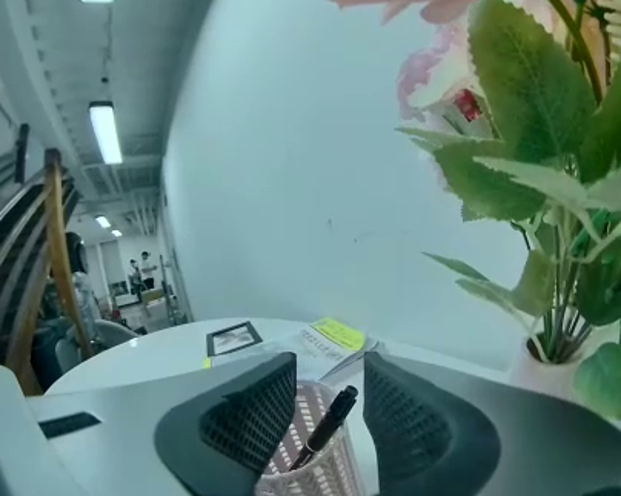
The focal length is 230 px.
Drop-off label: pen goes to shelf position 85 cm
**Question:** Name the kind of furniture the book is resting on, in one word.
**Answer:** Table

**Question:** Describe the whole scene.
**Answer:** A gripper reaches over a white table, with a black pen in a pale perforated basket between its fingers. A book with yellow on its cover and a dark-framed picture lie further back, and pink flowers with green leaves stand on the right. Behind them is a plain wall, and on the left a long room with ceiling lights stretches away to some people in the distance.

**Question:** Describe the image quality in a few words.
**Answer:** Slightly soft, with a bluish-green tint and wide-angle distortion.

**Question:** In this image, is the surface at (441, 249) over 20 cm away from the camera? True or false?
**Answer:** True.

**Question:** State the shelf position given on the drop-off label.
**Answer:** 85 cm

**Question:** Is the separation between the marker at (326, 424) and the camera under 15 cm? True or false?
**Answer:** True.

